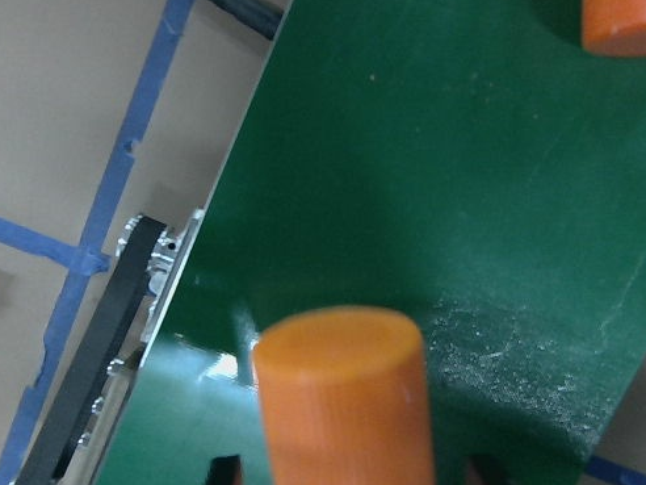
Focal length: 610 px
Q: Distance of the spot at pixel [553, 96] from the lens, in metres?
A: 0.191 m
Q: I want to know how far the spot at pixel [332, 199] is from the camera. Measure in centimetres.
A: 19.2 cm
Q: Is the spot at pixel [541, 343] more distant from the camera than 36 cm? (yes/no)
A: no
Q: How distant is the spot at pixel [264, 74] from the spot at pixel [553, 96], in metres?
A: 0.089 m
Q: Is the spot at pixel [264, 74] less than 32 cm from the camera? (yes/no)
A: yes
